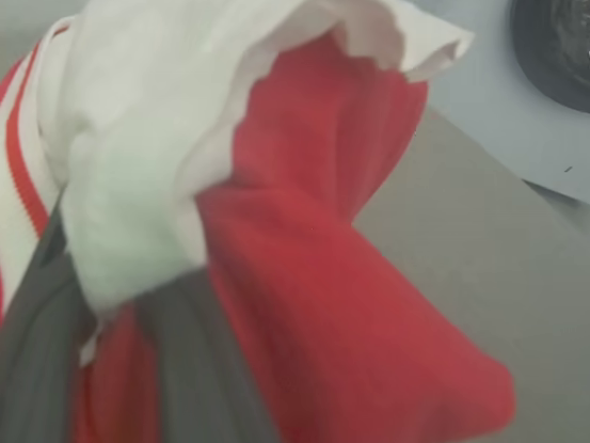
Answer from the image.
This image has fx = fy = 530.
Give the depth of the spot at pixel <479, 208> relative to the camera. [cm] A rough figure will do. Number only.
49
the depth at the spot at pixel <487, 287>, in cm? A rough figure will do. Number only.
42
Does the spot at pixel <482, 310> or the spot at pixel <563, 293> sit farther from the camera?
spot at pixel <563, 293>
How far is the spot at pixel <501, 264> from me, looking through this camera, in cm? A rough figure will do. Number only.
45
